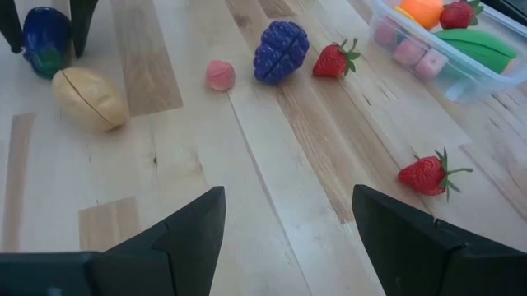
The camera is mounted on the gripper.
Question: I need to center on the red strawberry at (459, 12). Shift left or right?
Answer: right

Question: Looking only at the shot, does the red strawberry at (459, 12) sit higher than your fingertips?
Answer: yes

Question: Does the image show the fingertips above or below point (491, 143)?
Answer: below

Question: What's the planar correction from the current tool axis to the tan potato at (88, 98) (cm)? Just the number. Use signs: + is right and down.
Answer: (-14.0, -2.3)

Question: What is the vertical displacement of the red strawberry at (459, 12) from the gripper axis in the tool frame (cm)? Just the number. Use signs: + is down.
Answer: -9.5

